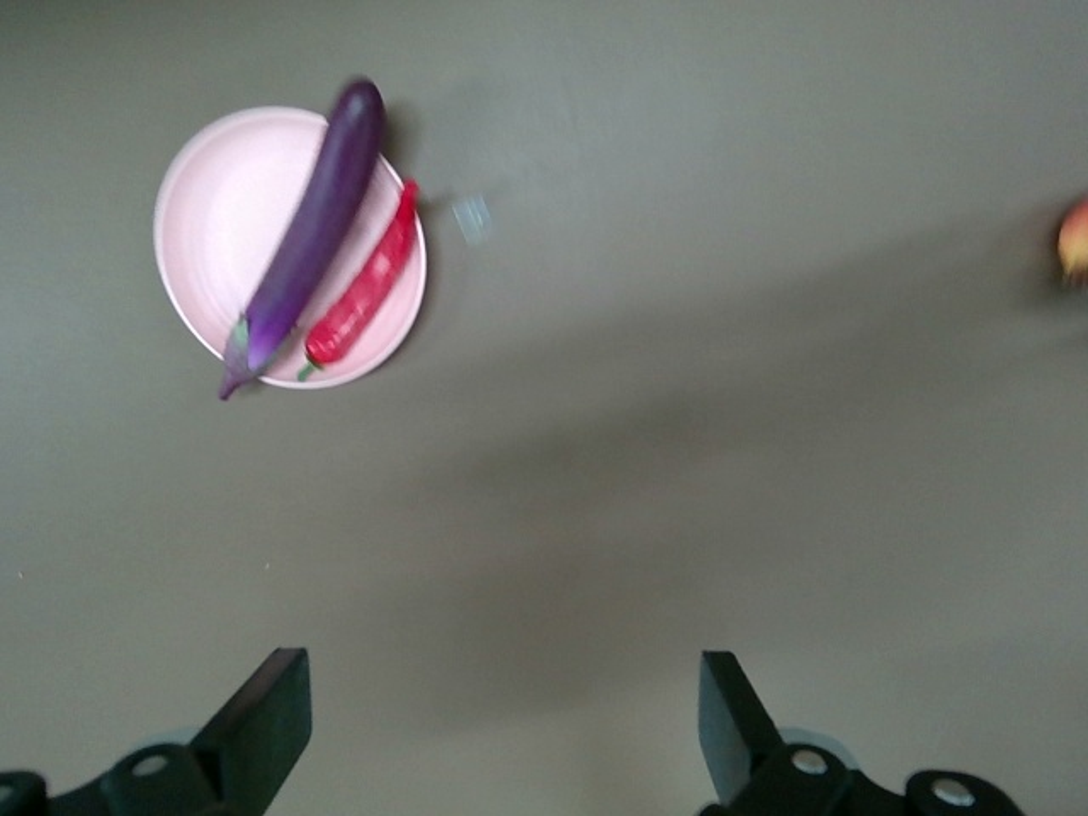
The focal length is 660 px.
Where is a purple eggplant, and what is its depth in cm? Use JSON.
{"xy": [337, 186], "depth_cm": 43.2}
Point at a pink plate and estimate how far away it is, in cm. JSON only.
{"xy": [232, 186], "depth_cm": 48.2}
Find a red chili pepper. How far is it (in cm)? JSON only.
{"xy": [349, 315], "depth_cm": 48.5}
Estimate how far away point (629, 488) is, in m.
0.547
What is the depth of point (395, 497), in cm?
55.3
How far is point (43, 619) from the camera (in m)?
0.591
